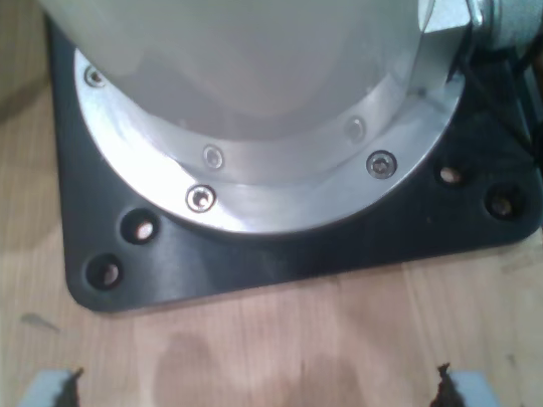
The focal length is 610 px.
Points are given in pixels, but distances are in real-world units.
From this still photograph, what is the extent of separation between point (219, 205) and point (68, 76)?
0.237ft

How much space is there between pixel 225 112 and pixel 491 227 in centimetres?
9.0

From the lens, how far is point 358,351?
17.9 centimetres

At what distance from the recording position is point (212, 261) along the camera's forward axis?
0.186 meters

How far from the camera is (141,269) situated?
188 millimetres

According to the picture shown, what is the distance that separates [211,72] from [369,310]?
0.307ft

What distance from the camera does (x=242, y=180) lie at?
0.584 ft

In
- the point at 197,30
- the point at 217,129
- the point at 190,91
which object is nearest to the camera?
the point at 197,30

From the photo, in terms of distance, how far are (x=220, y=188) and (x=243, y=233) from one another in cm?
1.5

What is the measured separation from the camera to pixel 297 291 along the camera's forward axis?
186 mm

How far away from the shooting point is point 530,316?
177 millimetres

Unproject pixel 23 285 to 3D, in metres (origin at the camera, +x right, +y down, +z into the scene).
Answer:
(-0.079, 0.026, 0.196)

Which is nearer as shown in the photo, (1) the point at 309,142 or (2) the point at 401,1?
(2) the point at 401,1

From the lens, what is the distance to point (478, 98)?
0.190 metres

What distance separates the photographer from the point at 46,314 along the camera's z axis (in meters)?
0.193

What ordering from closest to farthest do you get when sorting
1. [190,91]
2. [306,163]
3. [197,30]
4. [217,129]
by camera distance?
[197,30], [190,91], [217,129], [306,163]

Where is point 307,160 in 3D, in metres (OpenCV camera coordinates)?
(0.010, -0.012, 0.172)

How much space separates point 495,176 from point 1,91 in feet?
0.544

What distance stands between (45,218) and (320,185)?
0.091 metres

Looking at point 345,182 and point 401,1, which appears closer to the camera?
point 401,1

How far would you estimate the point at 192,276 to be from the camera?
0.610ft

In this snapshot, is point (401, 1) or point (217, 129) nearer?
point (401, 1)

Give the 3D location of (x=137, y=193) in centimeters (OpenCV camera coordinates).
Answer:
(-4.2, -0.3, 19.3)
